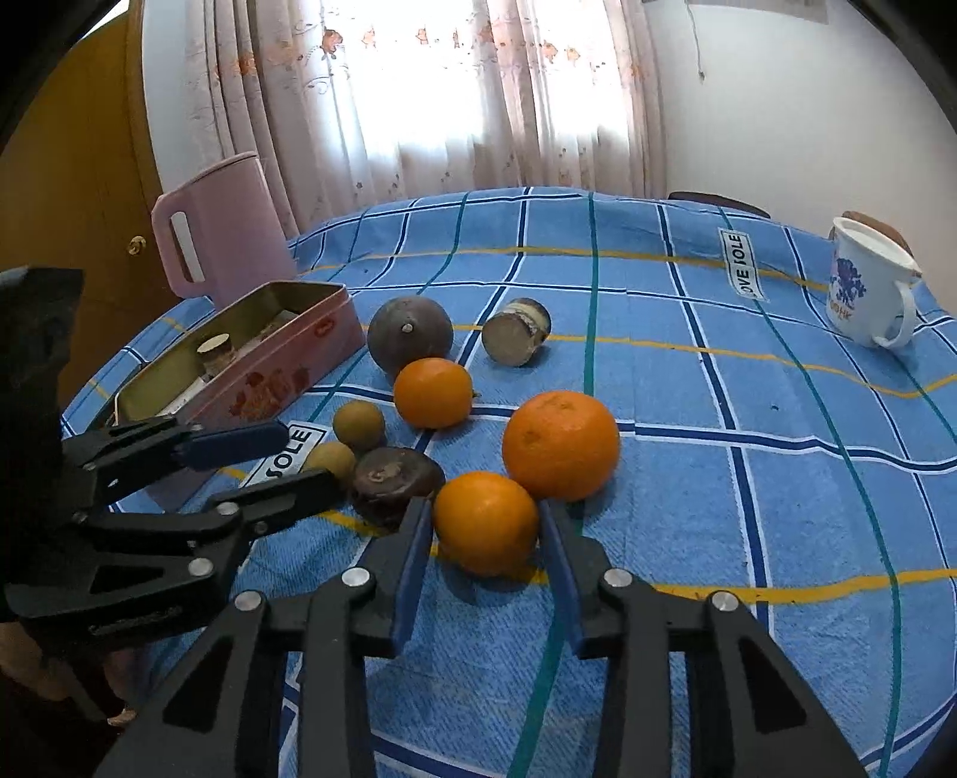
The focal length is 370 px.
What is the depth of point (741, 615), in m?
0.056
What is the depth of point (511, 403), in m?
0.192
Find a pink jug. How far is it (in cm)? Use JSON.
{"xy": [237, 233], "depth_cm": 36.5}
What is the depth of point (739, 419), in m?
0.155
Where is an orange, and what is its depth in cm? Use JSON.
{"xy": [560, 441], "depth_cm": 12.7}
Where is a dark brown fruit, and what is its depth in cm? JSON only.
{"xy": [390, 476], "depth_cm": 13.7}
